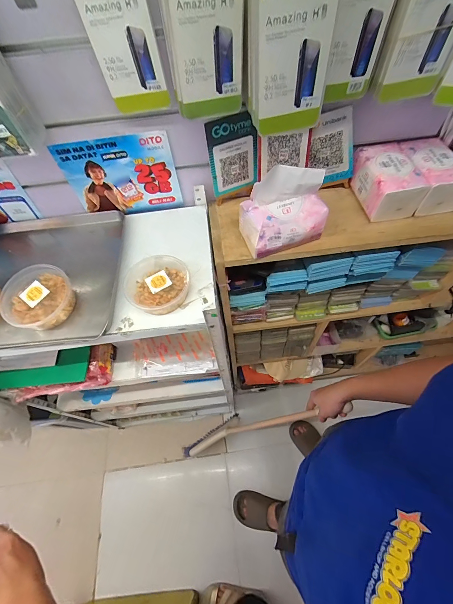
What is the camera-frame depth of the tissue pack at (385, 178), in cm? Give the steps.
Edges: (389, 143), (389, 220)
Physical size parallel to the image plane ~ 15.5 cm
Apparent size = 220 - 143 = 77 px
Focal length ~ 280 px
Distance = focal length * physical size / apparent size = 280 * 15.5 / 77 = 56.4 cm
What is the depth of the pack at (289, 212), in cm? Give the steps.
Edges: (277, 165), (277, 252)
Physical size parallel to the image plane ~ 15.7 cm
Apparent size = 252 - 165 = 87 px
Distance = focal length * physical size / apparent size = 280 * 15.7 / 87 = 50.5 cm
